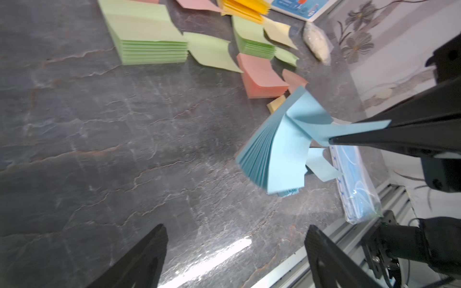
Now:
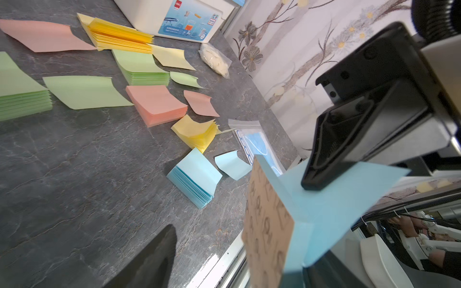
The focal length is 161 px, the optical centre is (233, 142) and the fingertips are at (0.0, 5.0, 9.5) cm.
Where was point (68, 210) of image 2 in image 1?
[184, 153]
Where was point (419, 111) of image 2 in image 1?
out of view
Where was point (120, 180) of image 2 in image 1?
[221, 141]
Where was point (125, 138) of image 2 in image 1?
[230, 103]
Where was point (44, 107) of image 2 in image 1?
[181, 59]
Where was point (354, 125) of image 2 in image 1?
out of view
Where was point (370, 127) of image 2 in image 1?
out of view
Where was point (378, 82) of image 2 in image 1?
out of view
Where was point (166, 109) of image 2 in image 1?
[269, 83]
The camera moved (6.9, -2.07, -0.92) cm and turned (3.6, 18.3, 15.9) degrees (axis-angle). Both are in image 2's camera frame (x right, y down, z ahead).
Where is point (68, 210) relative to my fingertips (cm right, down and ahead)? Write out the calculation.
Match in image 1: (184, 153)
Lens distortion: small
Without the rotation = (184, 153) rotated by (-3.6, -18.3, -15.9) degrees = (127, 189)
Parallax in x = 127 - 68 = 59 px
Pixels from centre = 127 - 233 = -106 px
Depth = (focal length × move right - pixels from centre × move ahead) / parallax = (161 × 6.9 - (-106) × (-0.92)) / 59 = (1110.9 - 97.52) / 59 = 1013.38 / 59 = 17.2 cm
Right of the camera ≈ -17.8 cm
Down from the camera ≈ 6.8 cm
From the fingertips = (right, down, depth) - fingertips = (-17.8, 6.8, 17.2) - (0.0, 5.0, 9.5) = (-17.8, 1.8, 7.7) cm
Between the fingers? no
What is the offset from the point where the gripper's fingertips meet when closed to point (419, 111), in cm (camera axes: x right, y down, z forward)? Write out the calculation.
Match in image 1: out of view, so can't triangulate
Estimated depth ≈ 9.4 cm
Right of the camera = (x - centre x) × depth / focal length = (419 - 233) × 9.4 / 161 = 10.9 cm
Down from the camera = (y - centre y) × depth / focal length = (111 - 142) × 9.4 / 161 = -1.8 cm
From the fingertips = (right, down, depth) - fingertips = (10.9, -1.8, 9.4) - (0.0, 5.0, 9.5) = (10.9, -6.8, -0.1) cm
Between the fingers? no
